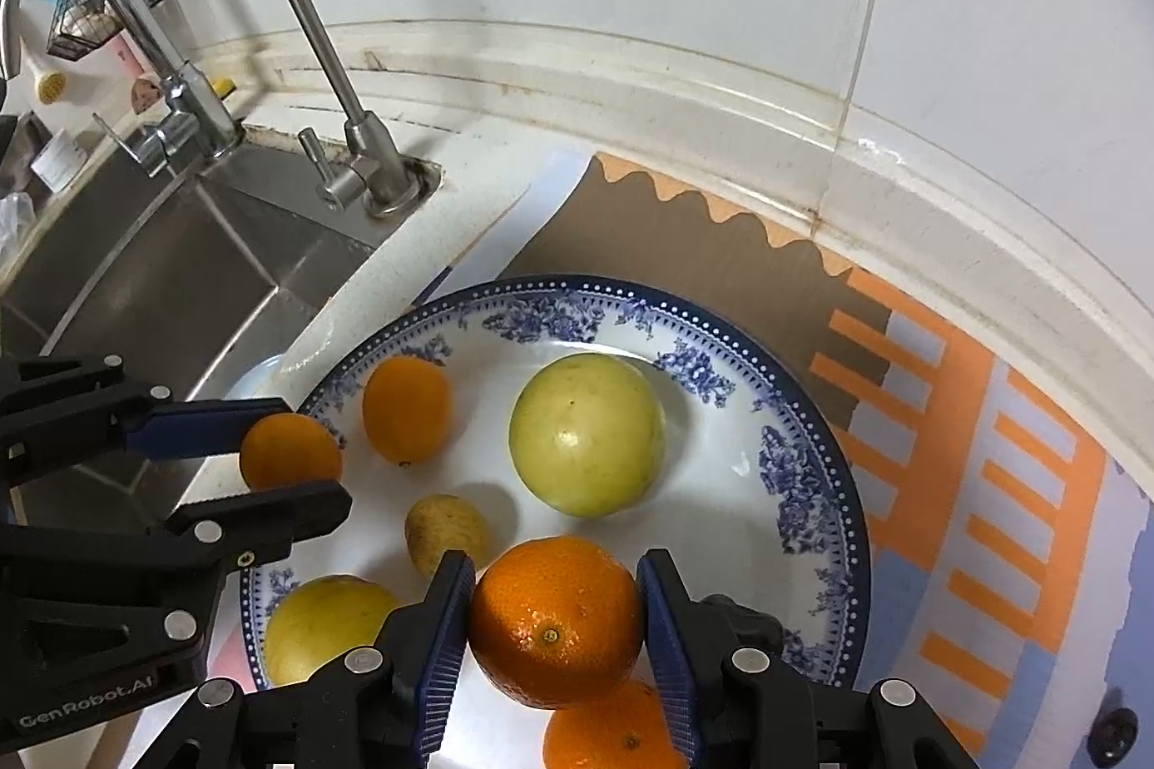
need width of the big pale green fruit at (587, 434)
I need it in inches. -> 1.8 inches.
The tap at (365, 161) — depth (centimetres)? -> 23.6 centimetres.
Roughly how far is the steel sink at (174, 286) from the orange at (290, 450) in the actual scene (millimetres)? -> 411 millimetres.
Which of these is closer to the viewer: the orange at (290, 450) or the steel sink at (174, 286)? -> The orange.
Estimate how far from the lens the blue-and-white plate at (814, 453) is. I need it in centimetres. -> 15.3 centimetres.
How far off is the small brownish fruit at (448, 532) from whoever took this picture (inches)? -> 5.9 inches.
